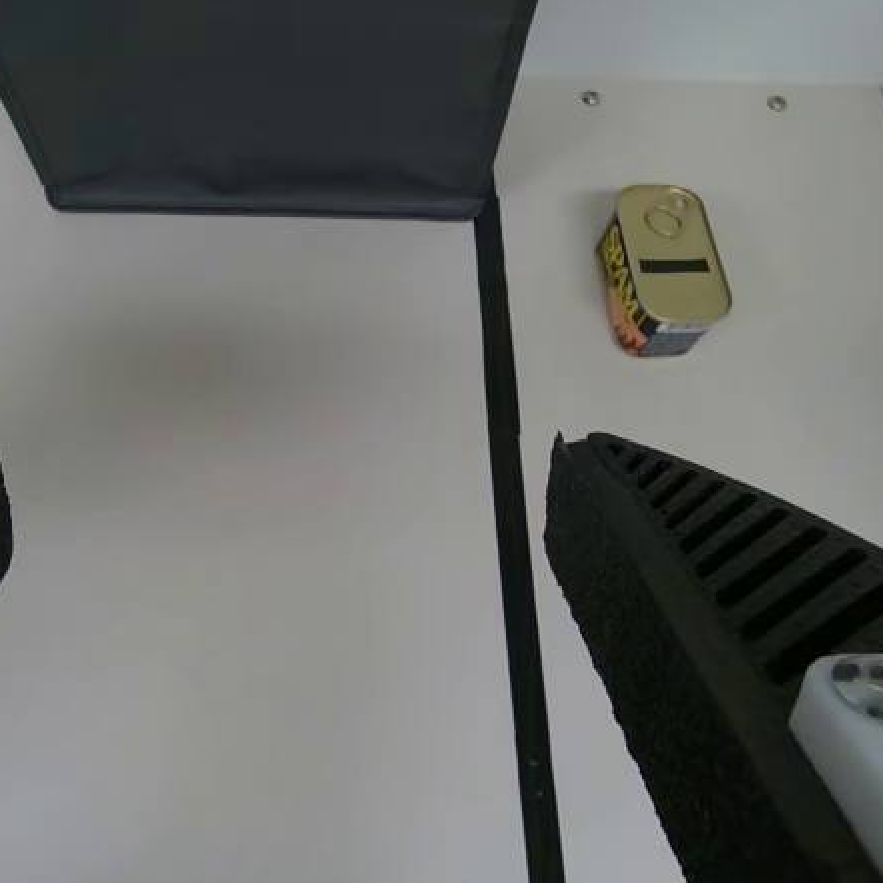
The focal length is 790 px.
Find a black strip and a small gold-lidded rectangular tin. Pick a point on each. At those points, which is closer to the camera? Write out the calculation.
Black strip: at (540, 819), depth ≈ 38.2 cm
Small gold-lidded rectangular tin: at (661, 263), depth ≈ 46.5 cm
Compare the depths: 38.2 < 46.5
Closer: black strip
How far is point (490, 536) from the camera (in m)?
0.441
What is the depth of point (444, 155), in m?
0.481
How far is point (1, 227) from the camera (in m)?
0.521
